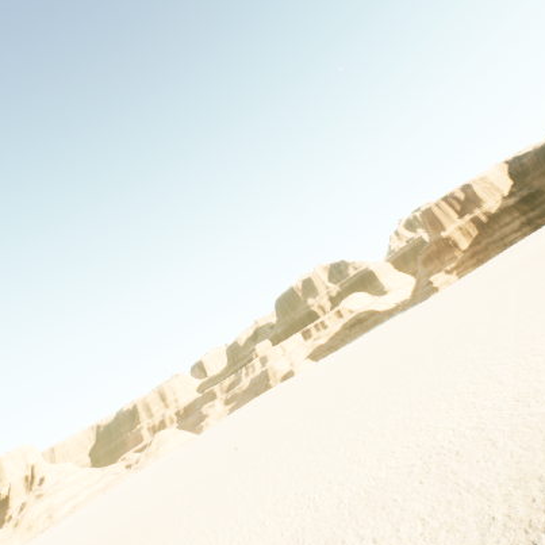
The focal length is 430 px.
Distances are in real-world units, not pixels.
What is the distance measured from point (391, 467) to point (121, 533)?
2188 centimetres

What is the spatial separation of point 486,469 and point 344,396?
1891cm

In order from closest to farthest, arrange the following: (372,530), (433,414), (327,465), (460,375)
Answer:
(372,530)
(433,414)
(327,465)
(460,375)

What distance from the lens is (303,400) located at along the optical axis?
38.6 metres

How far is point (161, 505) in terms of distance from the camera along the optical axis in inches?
1092

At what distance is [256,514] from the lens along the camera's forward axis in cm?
1364

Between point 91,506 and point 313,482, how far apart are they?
77084 millimetres

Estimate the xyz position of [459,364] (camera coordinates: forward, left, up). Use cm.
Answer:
(1713, -679, -327)

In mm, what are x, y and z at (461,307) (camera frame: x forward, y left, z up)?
(36303, -14825, -2540)

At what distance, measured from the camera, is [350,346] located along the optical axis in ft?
274

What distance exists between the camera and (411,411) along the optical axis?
14.6 metres

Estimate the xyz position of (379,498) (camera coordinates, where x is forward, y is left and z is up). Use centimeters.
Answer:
(955, -209, -449)

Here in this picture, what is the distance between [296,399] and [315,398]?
931 cm

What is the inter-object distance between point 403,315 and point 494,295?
48.1 metres

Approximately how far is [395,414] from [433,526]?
327 inches

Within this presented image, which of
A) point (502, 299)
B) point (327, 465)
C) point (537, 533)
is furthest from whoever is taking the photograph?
point (502, 299)

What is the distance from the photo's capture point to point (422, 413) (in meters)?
13.7

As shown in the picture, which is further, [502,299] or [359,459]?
[502,299]

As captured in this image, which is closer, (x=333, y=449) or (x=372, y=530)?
(x=372, y=530)

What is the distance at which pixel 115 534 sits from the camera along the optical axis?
26965 mm

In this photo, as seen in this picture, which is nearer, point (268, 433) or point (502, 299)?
point (502, 299)

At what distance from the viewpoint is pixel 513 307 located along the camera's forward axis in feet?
72.8

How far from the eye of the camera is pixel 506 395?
11.0m
